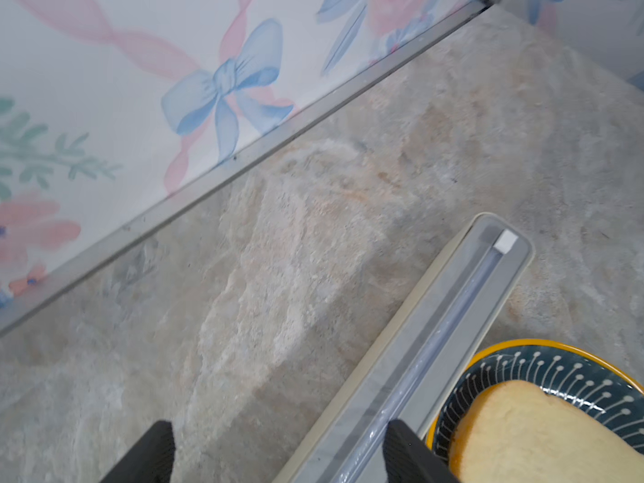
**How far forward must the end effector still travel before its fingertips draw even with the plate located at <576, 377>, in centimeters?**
About 11.6 cm.

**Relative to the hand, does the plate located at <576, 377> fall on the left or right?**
Right.

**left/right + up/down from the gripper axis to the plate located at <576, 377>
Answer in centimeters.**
Right: 23.8 cm and down: 10.3 cm.

